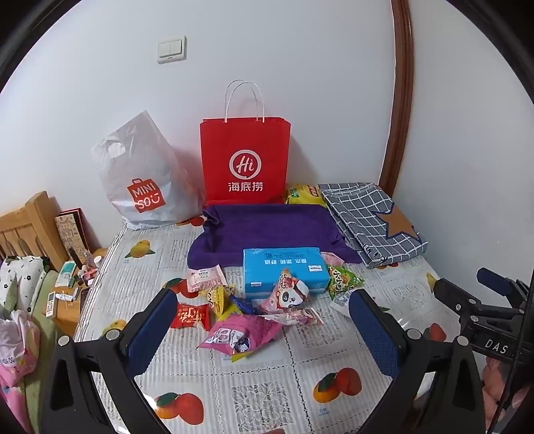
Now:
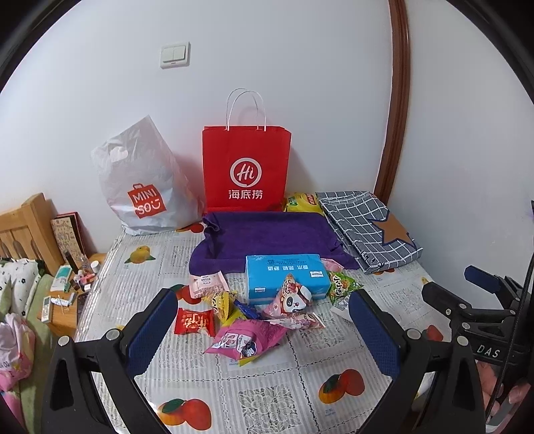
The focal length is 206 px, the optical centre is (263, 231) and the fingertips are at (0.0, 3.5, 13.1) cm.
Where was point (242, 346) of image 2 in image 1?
[234, 342]
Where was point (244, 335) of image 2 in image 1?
[236, 331]
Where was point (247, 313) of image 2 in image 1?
[242, 308]
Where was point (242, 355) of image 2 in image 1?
[234, 350]
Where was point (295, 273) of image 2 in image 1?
[293, 268]
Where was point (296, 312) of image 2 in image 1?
[292, 308]
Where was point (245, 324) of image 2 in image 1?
[239, 319]
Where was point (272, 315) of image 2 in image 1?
[268, 310]
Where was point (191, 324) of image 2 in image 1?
[187, 319]
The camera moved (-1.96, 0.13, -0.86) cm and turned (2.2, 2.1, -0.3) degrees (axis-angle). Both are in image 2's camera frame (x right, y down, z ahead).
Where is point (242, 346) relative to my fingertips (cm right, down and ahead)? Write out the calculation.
Match in image 1: (234, 342)
Lens distortion: noticeable, but triangulation still works here
With the camera's turn undone = (234, 342) rotated by (-2.2, -2.1, 0.3) degrees = (225, 353)
Disparity in x = 225 − 242 = -17 px
Pixels from centre = 225 − 263 = -38 px
Depth = (focal length × move right − pixels from centre × move ahead) / disparity = (206 × (-1.96) − (-38) × (-0.86)) / (-17) = (-403.76 − 32.68) / (-17) = -436.44 / (-17) = 25.7 cm
Right of the camera ≈ -3.0 cm
Down from the camera ≈ 16.2 cm
Offset = (right, down, depth) − fingertips = (-3.0, 16.2, 25.7) − (0.0, 3.5, 13.1) = (-3.0, 12.7, 12.6) cm
If I closed now, would that point be between the fingertips? no
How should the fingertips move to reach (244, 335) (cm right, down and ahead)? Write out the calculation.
Match in image 1: (236, 331)
Lens distortion: small
With the camera's turn undone = (236, 331) rotated by (-2.2, -2.1, 0.3) degrees = (227, 341)
Disparity in x = 227 − 244 = -17 px
Pixels from centre = 227 − 263 = -36 px
Depth = (focal length × move right − pixels from centre × move ahead) / disparity = (206 × (-1.96) − (-36) × (-0.86)) / (-17) = (-403.76 − 30.96) / (-17) = -434.72 / (-17) = 25.6 cm
Right of the camera ≈ -2.7 cm
Down from the camera ≈ 14.3 cm
Offset = (right, down, depth) − fingertips = (-2.7, 14.3, 25.6) − (0.0, 3.5, 13.1) = (-2.7, 10.8, 12.5) cm
If I closed now, would that point be between the fingertips? no
